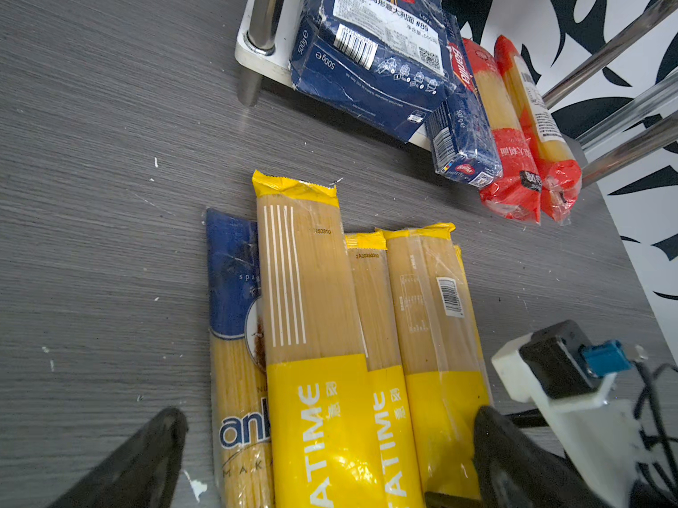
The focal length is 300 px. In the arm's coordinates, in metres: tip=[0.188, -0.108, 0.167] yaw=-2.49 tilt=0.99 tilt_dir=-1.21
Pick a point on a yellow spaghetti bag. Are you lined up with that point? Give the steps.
Yellow spaghetti bag: at (330, 490)
Going straight down, the gripper lands at: (243, 422)
Offset right in the picture ≈ 0.056 m
Offset up in the picture ≈ -0.036 m
Picture right, in the arm's axes = (cos(yaw), sin(yaw)) = (cos(-2.49), sin(-2.49)) = (-0.795, -0.606)
Picture up, in the arm's axes = (-sin(yaw), cos(yaw)) = (0.606, -0.795)
Move = offset right * picture right + offset up * picture up = 0.056 * (-0.795, -0.606) + (-0.036) * (0.606, -0.795) = (-0.066, -0.005) m
New position = tip + move = (0.188, -0.108) + (-0.066, -0.005) = (0.122, -0.113) m
Length of the move = sqrt((-0.066)^2 + (-0.005)^2) = 0.066 m
Lined up (within 0.02 m)? 0.066 >= 0.02, so no
